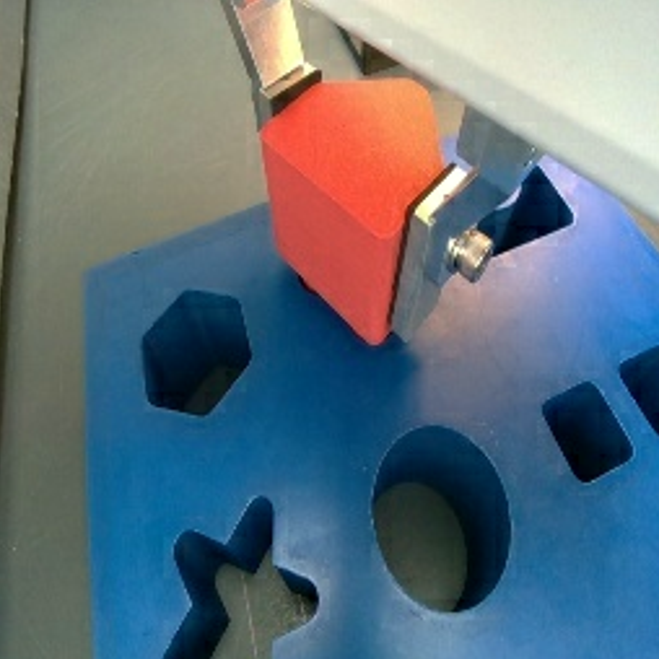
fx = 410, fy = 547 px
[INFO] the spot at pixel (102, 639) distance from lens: 11.6 centimeters.
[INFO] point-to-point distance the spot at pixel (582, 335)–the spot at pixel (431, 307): 6.4 centimeters.
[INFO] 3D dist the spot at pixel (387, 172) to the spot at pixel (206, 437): 8.9 centimeters.
